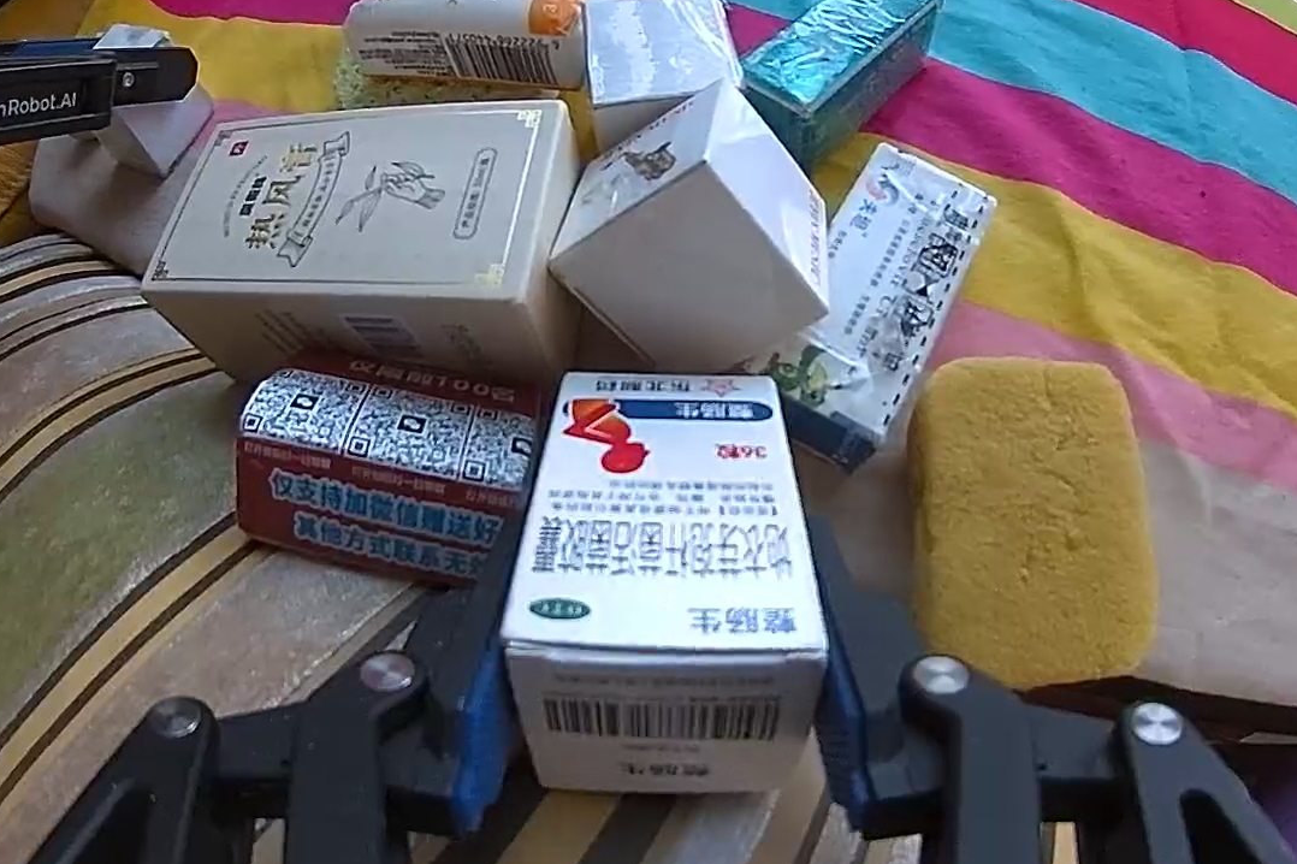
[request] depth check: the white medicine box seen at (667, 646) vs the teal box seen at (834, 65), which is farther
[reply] the teal box
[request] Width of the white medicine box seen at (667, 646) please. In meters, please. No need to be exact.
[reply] 0.04 meters
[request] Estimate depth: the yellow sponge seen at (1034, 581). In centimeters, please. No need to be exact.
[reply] 12 centimeters
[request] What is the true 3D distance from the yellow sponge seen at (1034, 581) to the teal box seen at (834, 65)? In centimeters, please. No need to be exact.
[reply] 13 centimeters
